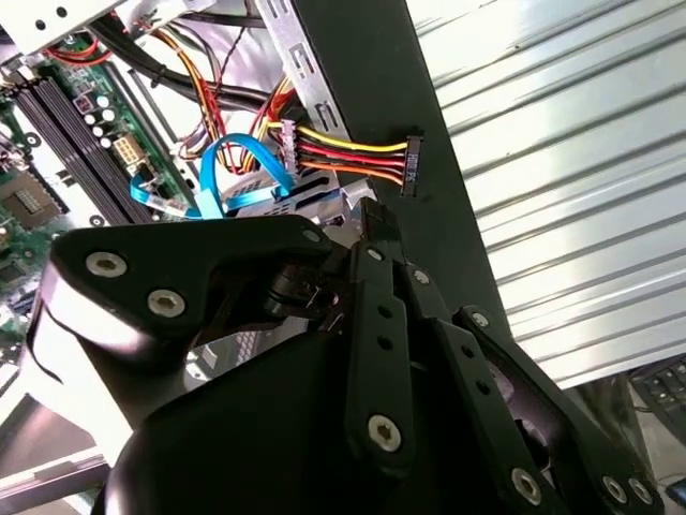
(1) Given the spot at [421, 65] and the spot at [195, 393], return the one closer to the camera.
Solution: the spot at [195, 393]
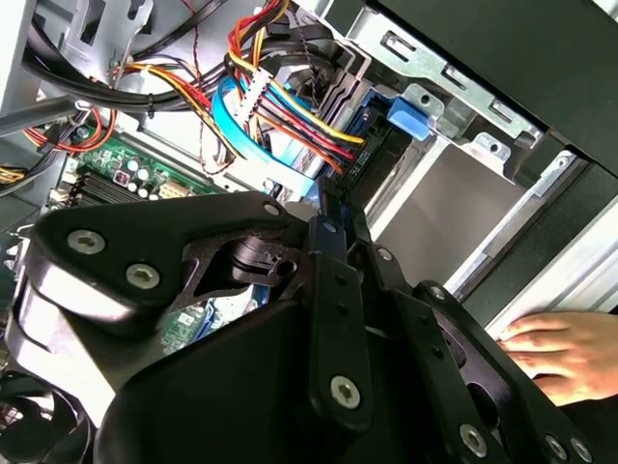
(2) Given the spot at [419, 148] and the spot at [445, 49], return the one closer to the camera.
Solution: the spot at [445, 49]
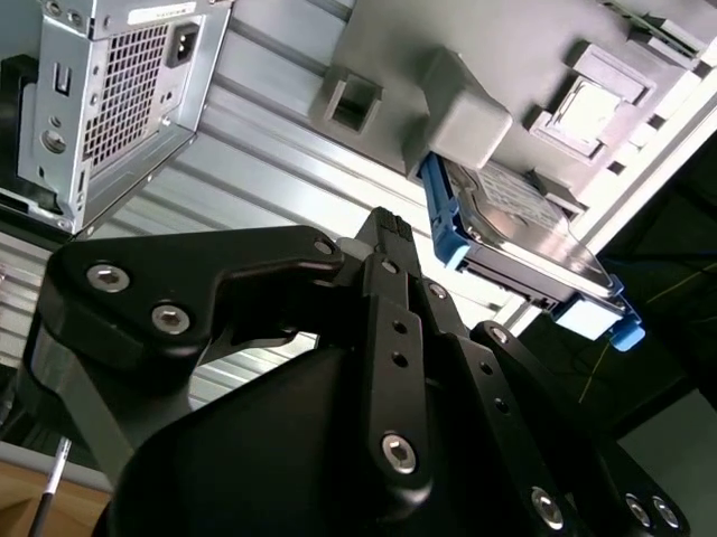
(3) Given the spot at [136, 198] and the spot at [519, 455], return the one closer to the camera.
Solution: the spot at [519, 455]
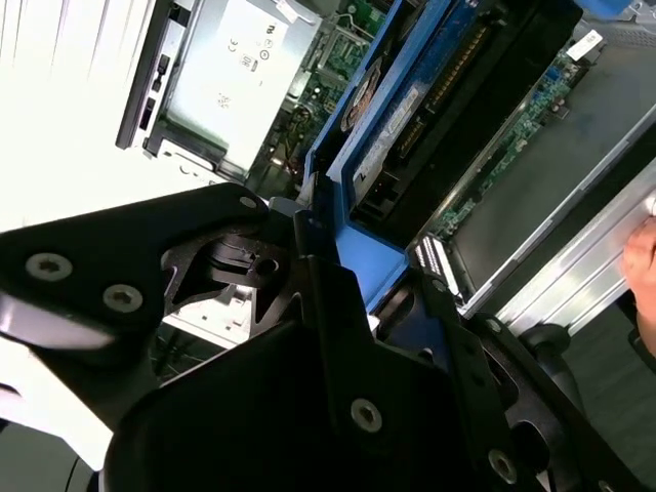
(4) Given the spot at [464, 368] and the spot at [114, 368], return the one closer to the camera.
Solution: the spot at [114, 368]
